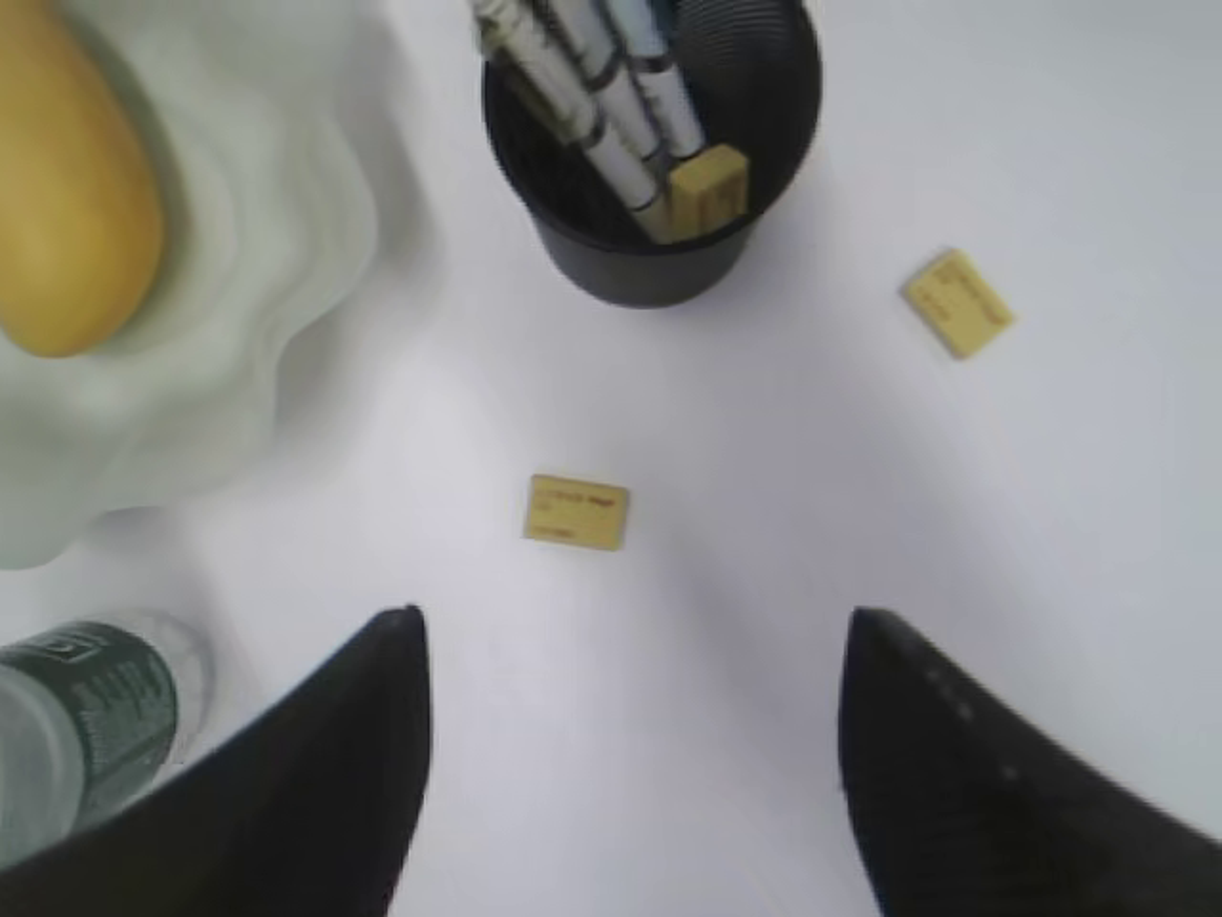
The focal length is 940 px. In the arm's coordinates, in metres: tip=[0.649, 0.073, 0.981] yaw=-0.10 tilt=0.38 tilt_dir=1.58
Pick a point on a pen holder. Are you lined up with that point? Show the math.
Pen holder: pixel (745, 52)
Where the gripper would land: (646, 530)
Error right in the picture ≈ 0.026 m
Error up in the picture ≈ 0.137 m
Picture right, in the arm's axes = (cos(yaw), sin(yaw)) = (cos(-0.10), sin(-0.10)) = (0.995, -0.100)
Picture up, in the arm's axes = (-sin(yaw), cos(yaw)) = (0.100, 0.995)
Move = error right × picture right + error up × picture up = 0.026 × (0.995, -0.100) + 0.137 × (0.100, 0.995) = (0.040, 0.134) m
Goal = tip + move = (0.649, 0.073) + (0.040, 0.134) = (0.689, 0.207) m
Distance to move = √(0.040² + 0.134²) = 0.140 m
Lined up (within 0.02 m)? 0.140 ≥ 0.02, so no
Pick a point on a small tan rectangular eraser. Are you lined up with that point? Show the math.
Small tan rectangular eraser: pixel (579, 514)
Where the gripper would land: (646, 530)
Error right in the picture ≈ -0.022 m
Error up in the picture ≈ 0.006 m
Picture right, in the arm's axes = (cos(yaw), sin(yaw)) = (cos(-0.10), sin(-0.10)) = (0.995, -0.100)
Picture up, in the arm's axes = (-sin(yaw), cos(yaw)) = (0.100, 0.995)
Move = error right × picture right + error up × picture up = -0.022 × (0.995, -0.100) + 0.006 × (0.100, 0.995) = (-0.021, 0.008) m
Goal = tip + move = (0.649, 0.073) + (-0.021, 0.008) = (0.628, 0.081) m
Distance to move = √((-0.021)² + 0.008²) = 0.022 m
Lined up (within 0.02 m)? 0.022 ≥ 0.02, so no
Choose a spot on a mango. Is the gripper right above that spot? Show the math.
Mango: pixel (83, 214)
Where the gripper would land: (646, 530)
Error right in the picture ≈ -0.165 m
Error up in the picture ≈ 0.096 m
Picture right, in the arm's axes = (cos(yaw), sin(yaw)) = (cos(-0.10), sin(-0.10)) = (0.995, -0.100)
Picture up, in the arm's axes = (-sin(yaw), cos(yaw)) = (0.100, 0.995)
Move = error right × picture right + error up × picture up = -0.165 × (0.995, -0.100) + 0.096 × (0.100, 0.995) = (-0.155, 0.112) m
Goal = tip + move = (0.649, 0.073) + (-0.155, 0.112) = (0.494, 0.185) m
Distance to move = √((-0.155)² + 0.112²) = 0.191 m
Lined up (within 0.02 m)? 0.191 ≥ 0.02, so no
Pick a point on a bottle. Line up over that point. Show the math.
Bottle: pixel (104, 696)
Where the gripper would land: (646, 530)
Error right in the picture ≈ -0.144 m
Error up in the picture ≈ -0.039 m
Picture right, in the arm's axes = (cos(yaw), sin(yaw)) = (cos(-0.10), sin(-0.10)) = (0.995, -0.100)
Picture up, in the arm's axes = (-sin(yaw), cos(yaw)) = (0.100, 0.995)
Move = error right × picture right + error up × picture up = -0.144 × (0.995, -0.100) + (-0.039) × (0.100, 0.995) = (-0.147, -0.024) m
Goal = tip + move = (0.649, 0.073) + (-0.147, -0.024) = (0.502, 0.049) m
Distance to move = √((-0.147)² + (-0.024)²) = 0.149 m
Lined up before moving (within 0.02 m)? 0.149 ≥ 0.02, so no
